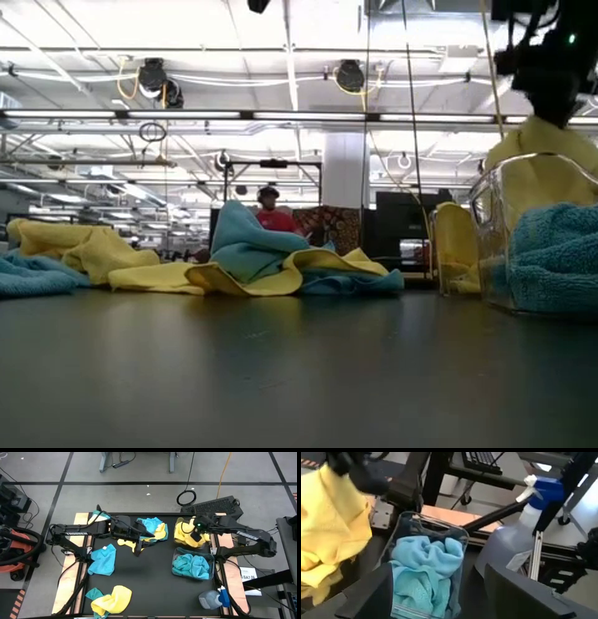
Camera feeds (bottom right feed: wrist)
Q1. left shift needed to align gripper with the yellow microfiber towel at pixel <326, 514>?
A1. Yes.

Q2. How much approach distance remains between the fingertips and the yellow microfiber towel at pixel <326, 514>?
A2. 0.264 m.

